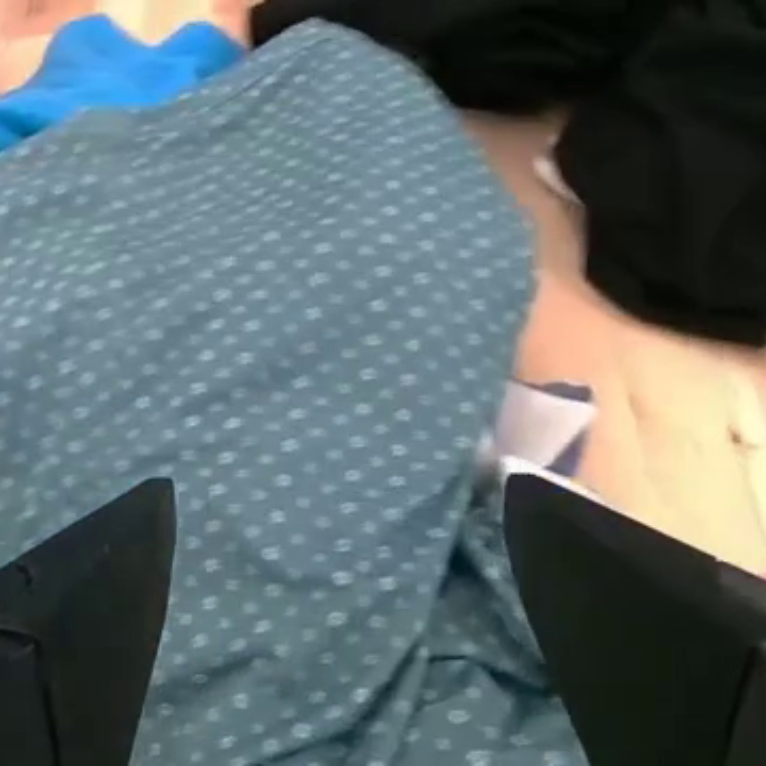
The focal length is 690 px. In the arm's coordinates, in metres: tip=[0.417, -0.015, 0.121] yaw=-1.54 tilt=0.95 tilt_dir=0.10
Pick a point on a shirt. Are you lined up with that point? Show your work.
Shirt: at (241, 320)
Spot straight below the gripper: (357, 633)
Error right in the picture ≈ -0.029 m
Error up in the picture ≈ 0.087 m
Picture right, in the arm's axes = (cos(yaw), sin(yaw)) = (cos(-1.54), sin(-1.54)) = (0.031, -1.000)
Picture up, in the arm's axes = (-sin(yaw), cos(yaw)) = (1.000, 0.031)
Move = error right × picture right + error up × picture up = -0.029 × (0.031, -1.000) + 0.087 × (1.000, 0.031) = (0.086, 0.032) m
Goal = tip + move = (0.417, -0.015) + (0.086, 0.032) = (0.503, 0.017) m
Distance to move = √(0.086² + 0.032²) = 0.092 m
Lined up (within 0.02 m)? 0.092 ≥ 0.02, so no
